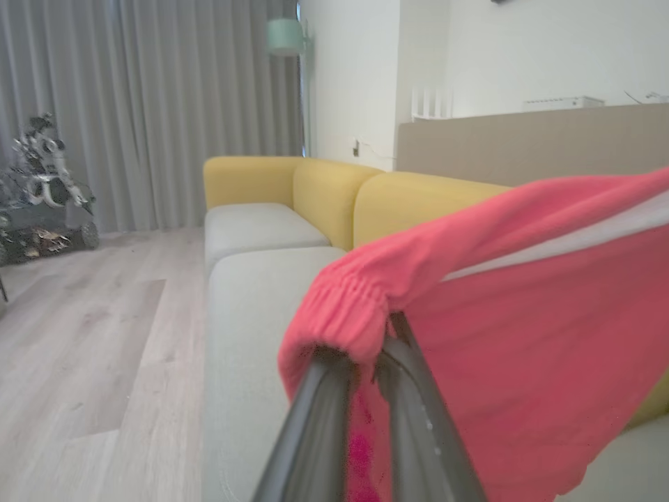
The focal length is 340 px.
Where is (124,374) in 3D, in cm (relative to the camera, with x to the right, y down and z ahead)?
(-73.9, 43.7, 122.7)

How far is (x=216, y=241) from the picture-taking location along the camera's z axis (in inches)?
65.30

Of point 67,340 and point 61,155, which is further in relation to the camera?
point 61,155

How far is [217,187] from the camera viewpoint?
8.578ft

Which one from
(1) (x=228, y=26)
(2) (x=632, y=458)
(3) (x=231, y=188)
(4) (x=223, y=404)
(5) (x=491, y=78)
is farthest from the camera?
(1) (x=228, y=26)

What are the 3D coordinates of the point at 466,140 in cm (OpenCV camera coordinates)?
(48.6, -40.7, 123.1)

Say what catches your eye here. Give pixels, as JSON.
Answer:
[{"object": "garment", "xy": [545, 314]}]

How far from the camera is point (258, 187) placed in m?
2.618

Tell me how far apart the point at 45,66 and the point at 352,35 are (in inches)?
95.82

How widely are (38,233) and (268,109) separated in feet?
6.816

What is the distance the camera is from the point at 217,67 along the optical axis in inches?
122.99

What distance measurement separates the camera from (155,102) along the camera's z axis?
10.016ft

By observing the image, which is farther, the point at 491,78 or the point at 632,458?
the point at 491,78

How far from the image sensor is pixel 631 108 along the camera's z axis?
0.695 meters

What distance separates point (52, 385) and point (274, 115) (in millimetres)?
2832

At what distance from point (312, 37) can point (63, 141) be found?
7.219 ft

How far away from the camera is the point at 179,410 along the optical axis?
1.057 meters

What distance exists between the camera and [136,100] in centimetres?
300.5
